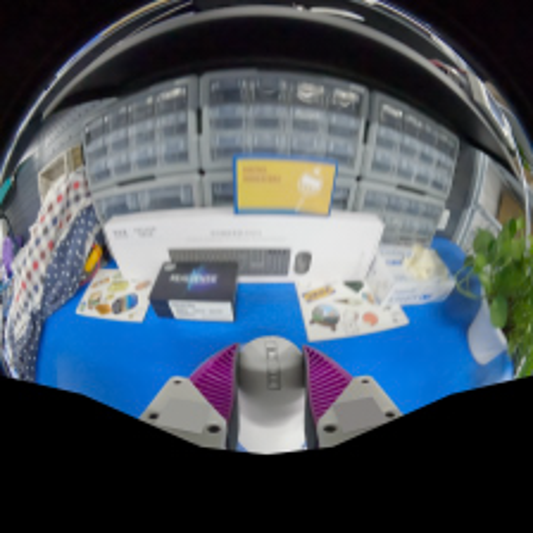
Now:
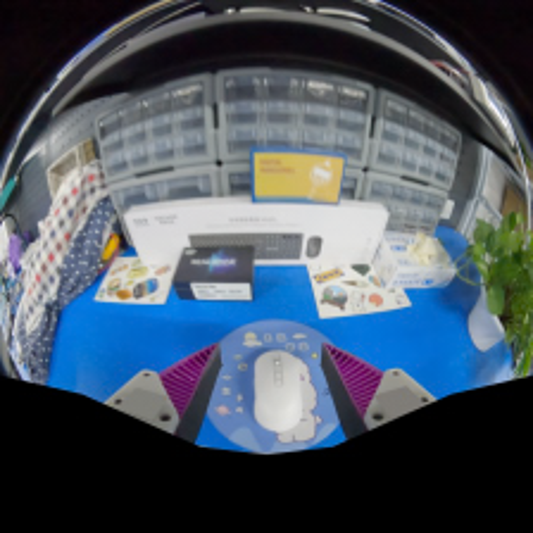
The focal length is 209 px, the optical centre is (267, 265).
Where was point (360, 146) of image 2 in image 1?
[353, 153]
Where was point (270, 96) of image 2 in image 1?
[256, 100]
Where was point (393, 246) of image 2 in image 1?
[389, 260]
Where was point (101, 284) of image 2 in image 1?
[82, 296]
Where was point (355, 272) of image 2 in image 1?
[348, 289]
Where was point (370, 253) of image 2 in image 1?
[363, 268]
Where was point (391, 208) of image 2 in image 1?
[386, 219]
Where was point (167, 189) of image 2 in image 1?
[149, 199]
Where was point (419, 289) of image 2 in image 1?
[417, 304]
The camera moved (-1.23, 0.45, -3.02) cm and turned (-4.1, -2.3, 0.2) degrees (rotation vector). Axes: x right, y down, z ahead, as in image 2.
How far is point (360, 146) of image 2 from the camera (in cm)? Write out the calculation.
Same point in image 1: (353, 153)
Lens distortion: too large to triangulate
Estimated depth ≈ 31.6 cm
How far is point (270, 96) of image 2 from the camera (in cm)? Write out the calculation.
Same point in image 1: (256, 100)
Lens distortion: too large to triangulate
Estimated depth ≈ 26.2 cm
